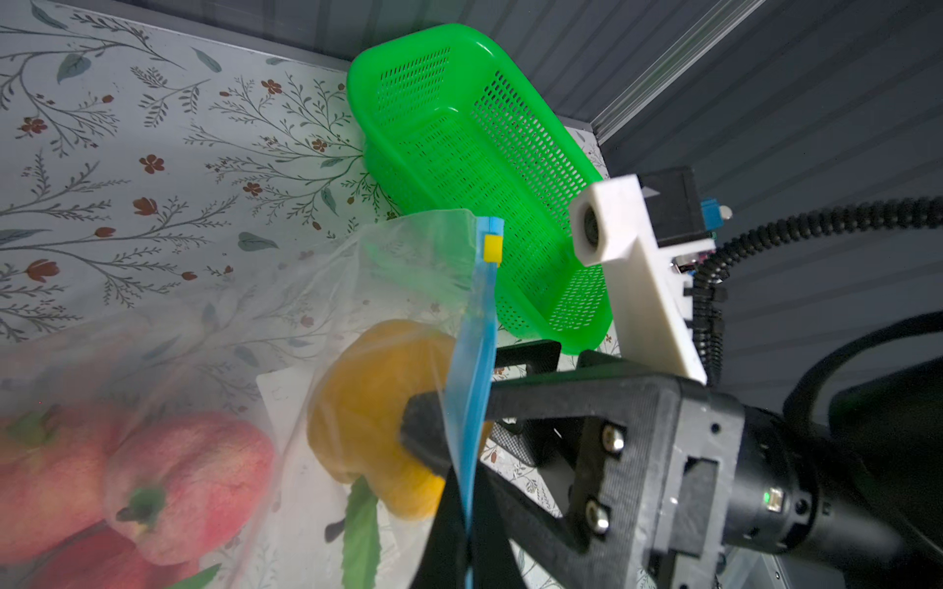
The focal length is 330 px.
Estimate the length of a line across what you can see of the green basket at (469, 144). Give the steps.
Real size: about 37.1 cm
Edges: (383, 44), (608, 327)
Apparent size = sqrt((608 - 383)^2 + (327 - 44)^2) = 362 px
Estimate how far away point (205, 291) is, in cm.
27.9
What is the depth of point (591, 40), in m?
0.536
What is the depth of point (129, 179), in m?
0.276
